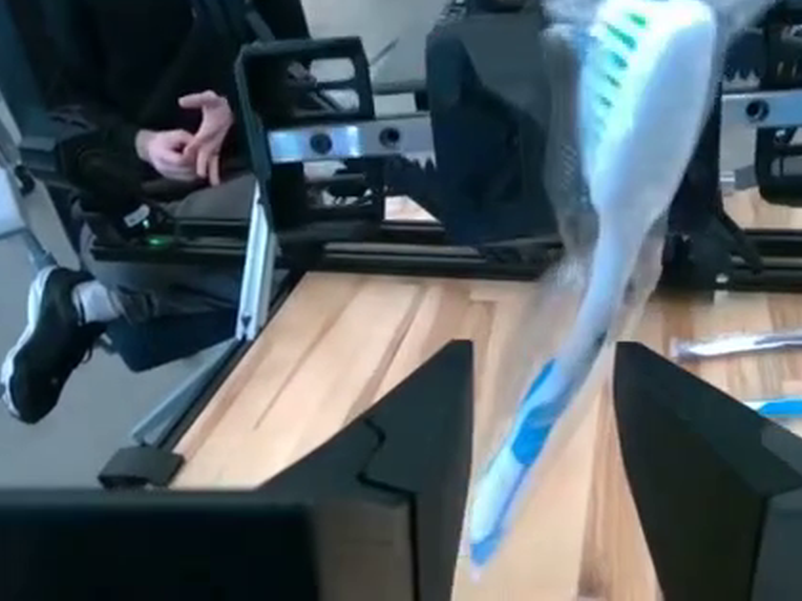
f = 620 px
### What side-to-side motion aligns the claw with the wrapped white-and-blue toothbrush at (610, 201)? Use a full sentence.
Measured left/right from the fingertips, the wrapped white-and-blue toothbrush at (610, 201) sits 7 mm to the right.

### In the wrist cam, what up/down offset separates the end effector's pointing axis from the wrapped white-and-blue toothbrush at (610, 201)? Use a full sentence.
In the wrist camera image, the vertical offset of the wrapped white-and-blue toothbrush at (610, 201) from the gripper's pointing line is 33 mm up.

